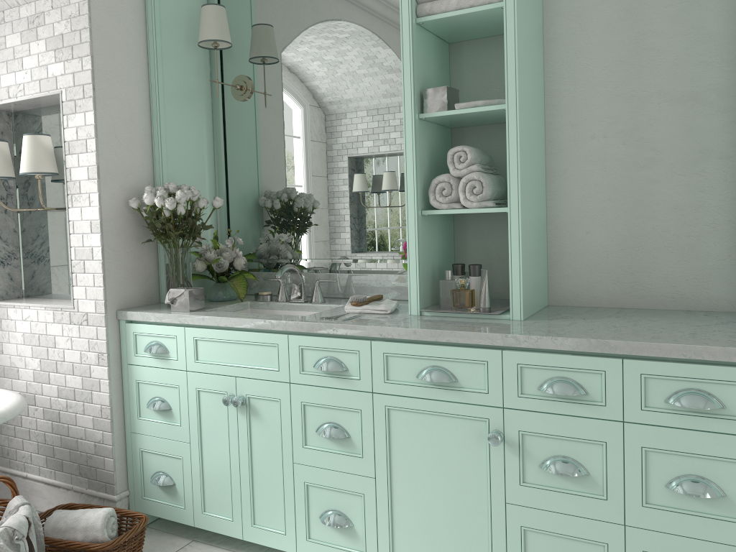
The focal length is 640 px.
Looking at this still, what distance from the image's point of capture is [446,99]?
2678 millimetres

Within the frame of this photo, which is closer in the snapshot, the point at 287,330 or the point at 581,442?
the point at 581,442

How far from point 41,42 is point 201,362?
1855mm

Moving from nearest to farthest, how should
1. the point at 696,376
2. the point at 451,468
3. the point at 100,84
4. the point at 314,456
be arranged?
the point at 696,376
the point at 451,468
the point at 314,456
the point at 100,84

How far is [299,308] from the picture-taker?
3.29 m

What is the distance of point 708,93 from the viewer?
256 cm

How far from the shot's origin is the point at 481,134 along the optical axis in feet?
9.90

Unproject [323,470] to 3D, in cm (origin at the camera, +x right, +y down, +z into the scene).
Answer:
(-19, 94, 269)

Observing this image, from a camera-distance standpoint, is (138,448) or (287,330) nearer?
(287,330)

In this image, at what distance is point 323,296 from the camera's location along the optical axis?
3290 millimetres

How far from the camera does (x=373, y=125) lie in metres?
3.29

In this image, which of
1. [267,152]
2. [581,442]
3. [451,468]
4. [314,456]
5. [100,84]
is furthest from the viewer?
[267,152]

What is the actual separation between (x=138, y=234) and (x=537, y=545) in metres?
2.40

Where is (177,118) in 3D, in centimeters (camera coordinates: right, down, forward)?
(-106, -72, 353)

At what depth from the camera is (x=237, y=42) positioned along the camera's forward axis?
12.0 ft

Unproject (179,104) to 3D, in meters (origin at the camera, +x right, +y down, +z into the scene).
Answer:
(-1.05, -0.80, 3.54)

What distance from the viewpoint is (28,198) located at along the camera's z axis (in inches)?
145

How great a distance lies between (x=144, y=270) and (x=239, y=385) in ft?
3.09

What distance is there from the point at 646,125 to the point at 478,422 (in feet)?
4.68

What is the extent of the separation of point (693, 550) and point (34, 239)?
11.7 ft

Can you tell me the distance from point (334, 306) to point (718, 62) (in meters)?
1.98

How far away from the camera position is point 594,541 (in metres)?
2.18

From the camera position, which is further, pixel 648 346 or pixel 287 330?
pixel 287 330
